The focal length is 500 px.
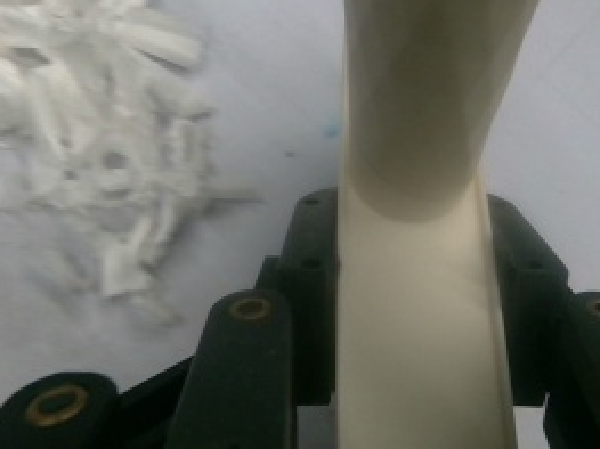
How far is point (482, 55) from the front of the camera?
0.221 feet

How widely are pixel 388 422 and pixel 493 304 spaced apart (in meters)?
0.03

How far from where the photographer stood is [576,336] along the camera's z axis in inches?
2.50

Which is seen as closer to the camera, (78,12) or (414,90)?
(414,90)

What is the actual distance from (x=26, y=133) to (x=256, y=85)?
80mm

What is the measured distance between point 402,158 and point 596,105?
219 mm

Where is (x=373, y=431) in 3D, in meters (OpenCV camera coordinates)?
(0.011, 0.030, 0.072)

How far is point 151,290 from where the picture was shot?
0.15 m

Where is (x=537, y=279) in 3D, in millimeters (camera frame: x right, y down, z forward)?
(38, 9, 76)

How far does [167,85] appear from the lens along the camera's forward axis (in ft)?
0.61

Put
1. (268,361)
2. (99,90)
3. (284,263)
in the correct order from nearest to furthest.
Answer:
1. (268,361)
2. (284,263)
3. (99,90)

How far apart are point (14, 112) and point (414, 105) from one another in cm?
14.3

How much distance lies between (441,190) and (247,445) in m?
0.06

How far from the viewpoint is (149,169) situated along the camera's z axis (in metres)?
0.17

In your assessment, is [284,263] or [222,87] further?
[222,87]

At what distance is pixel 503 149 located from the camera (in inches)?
8.49

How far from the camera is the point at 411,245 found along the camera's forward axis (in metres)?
0.09

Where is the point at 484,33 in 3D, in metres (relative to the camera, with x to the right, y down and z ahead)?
(0.025, -0.026, 0.064)

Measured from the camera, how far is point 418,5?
0.06 m

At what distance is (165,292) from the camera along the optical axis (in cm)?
15.6

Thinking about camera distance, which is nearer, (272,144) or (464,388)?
(464,388)

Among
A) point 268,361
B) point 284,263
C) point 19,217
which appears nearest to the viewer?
point 268,361

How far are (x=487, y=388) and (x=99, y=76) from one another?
0.16 meters
